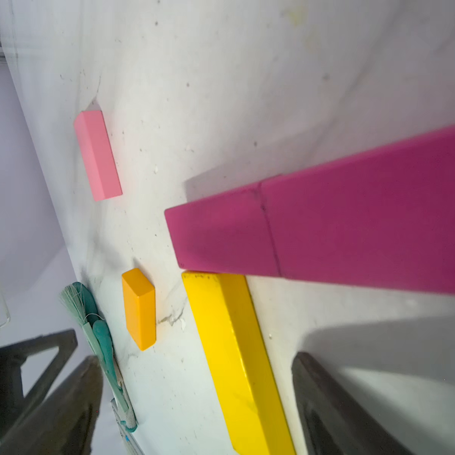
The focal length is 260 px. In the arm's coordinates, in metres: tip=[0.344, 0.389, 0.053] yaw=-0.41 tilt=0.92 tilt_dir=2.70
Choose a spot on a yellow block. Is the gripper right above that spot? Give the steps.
Yellow block: at (218, 292)
Where the gripper would land: (242, 334)
Error right in the image ≈ -0.012 m
Error up in the image ≈ 0.015 m
Image right, in the arm's axes = (cos(yaw), sin(yaw)) = (cos(-0.41), sin(-0.41)) = (0.917, -0.399)
Image up, in the arm's axes = (-sin(yaw), cos(yaw)) = (0.399, 0.917)
Move = error right × image right + error up × image up = -0.012 × (0.917, -0.399) + 0.015 × (0.399, 0.917) = (-0.005, 0.019) m
New position = tip + move = (0.344, 0.389) + (-0.005, 0.019) = (0.339, 0.408) m
Length of the move = √((-0.005)² + 0.019²) = 0.01965 m
Lined up (within 0.02 m)? 0.01965 < 0.02, so yes
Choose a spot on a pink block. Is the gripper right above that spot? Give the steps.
Pink block: at (89, 125)
Where the gripper would land: (242, 334)
Error right in the image ≈ -0.153 m
Error up in the image ≈ 0.066 m
Image right, in the arm's axes = (cos(yaw), sin(yaw)) = (cos(-0.41), sin(-0.41)) = (0.917, -0.399)
Image up, in the arm's axes = (-sin(yaw), cos(yaw)) = (0.399, 0.917)
Move = error right × image right + error up × image up = -0.153 × (0.917, -0.399) + 0.066 × (0.399, 0.917) = (-0.114, 0.122) m
New position = tip + move = (0.344, 0.389) + (-0.114, 0.122) = (0.230, 0.511) m
Length of the move = √((-0.114)² + 0.122²) = 0.167 m
Lined up (within 0.02 m)? 0.167 ≥ 0.02, so no
